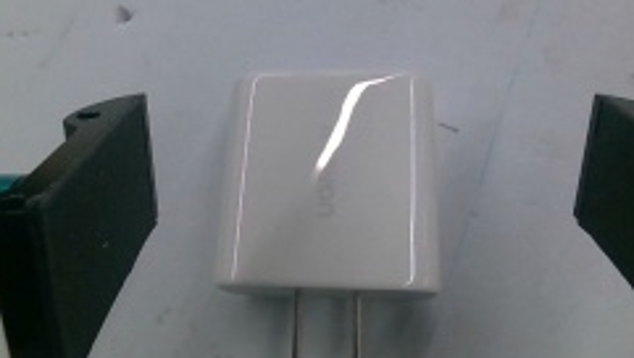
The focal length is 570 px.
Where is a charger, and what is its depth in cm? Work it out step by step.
Location: (330, 188)
Opposite edges: (222, 222), (435, 222)
Size in pixels = 435 − 222 = 213 px
True size ≈ 4.5 cm
Distance = focal length × true size ÷ size in pixels = 570 × 4.5 ÷ 213 = 12.0 cm
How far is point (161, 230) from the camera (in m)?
0.148
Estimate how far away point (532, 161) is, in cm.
14.7
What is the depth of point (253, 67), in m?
0.163
